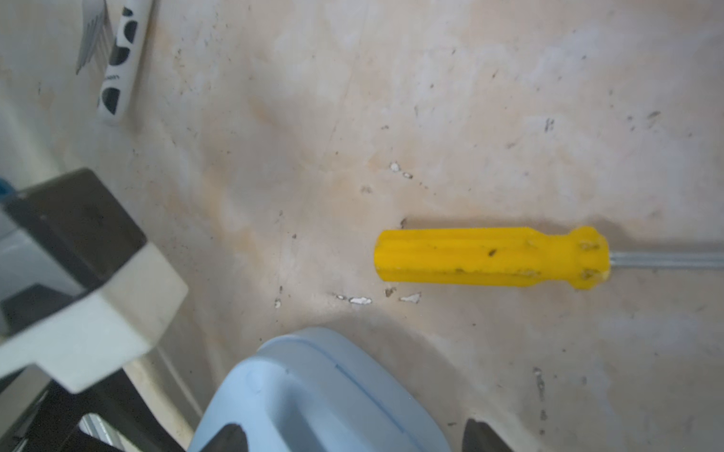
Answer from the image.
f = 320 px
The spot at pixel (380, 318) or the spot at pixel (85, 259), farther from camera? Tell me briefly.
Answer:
The spot at pixel (380, 318) lies farther out.
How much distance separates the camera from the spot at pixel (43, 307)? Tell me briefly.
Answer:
The spot at pixel (43, 307) sits about 7.1 cm away.
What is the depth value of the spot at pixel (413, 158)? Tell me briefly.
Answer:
That's 12.4 cm.
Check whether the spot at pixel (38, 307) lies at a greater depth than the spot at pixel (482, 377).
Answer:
No
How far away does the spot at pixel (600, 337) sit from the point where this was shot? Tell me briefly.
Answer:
Maybe 9.9 cm.
